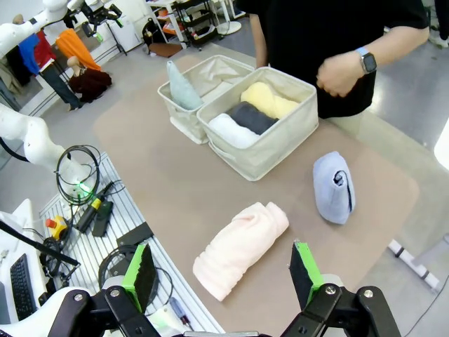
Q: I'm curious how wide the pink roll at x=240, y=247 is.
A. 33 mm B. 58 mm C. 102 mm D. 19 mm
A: C. 102 mm
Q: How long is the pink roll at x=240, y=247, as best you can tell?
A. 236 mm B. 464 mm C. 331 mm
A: A. 236 mm
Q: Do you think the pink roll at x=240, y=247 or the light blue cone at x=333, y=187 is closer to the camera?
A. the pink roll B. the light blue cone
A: B. the light blue cone
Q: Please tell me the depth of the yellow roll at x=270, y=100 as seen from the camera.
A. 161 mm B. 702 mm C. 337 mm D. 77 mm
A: B. 702 mm
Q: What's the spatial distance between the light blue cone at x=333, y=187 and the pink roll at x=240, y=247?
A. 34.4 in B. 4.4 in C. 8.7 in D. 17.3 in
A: C. 8.7 in
